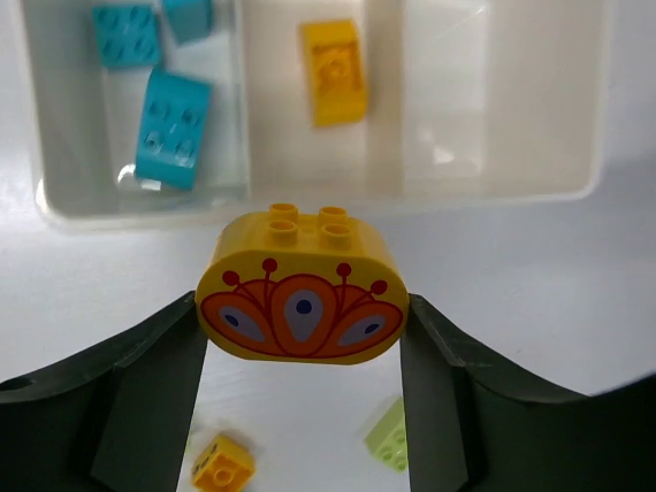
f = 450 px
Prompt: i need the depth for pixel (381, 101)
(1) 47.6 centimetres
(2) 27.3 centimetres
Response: (2)

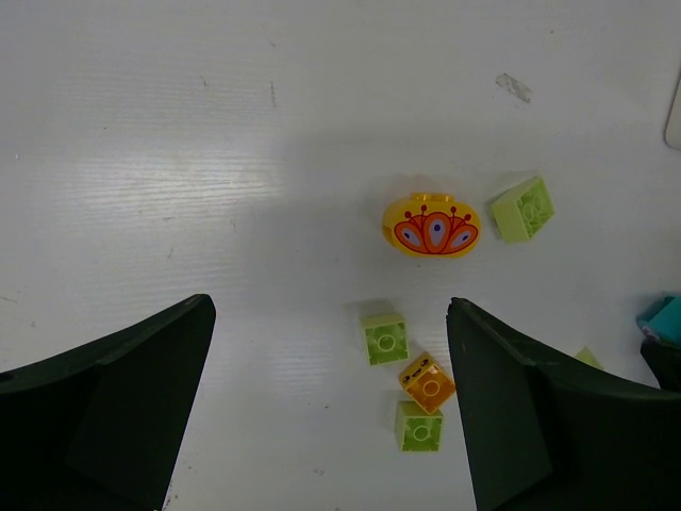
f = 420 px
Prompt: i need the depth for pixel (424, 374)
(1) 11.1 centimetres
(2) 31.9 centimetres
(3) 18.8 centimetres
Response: (2)

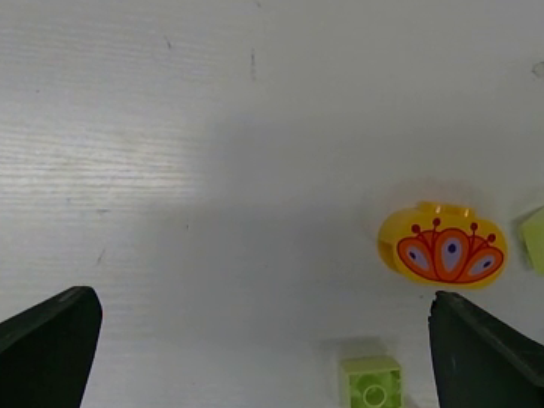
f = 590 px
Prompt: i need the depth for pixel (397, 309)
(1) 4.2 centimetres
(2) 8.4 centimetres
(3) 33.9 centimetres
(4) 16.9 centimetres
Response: (3)

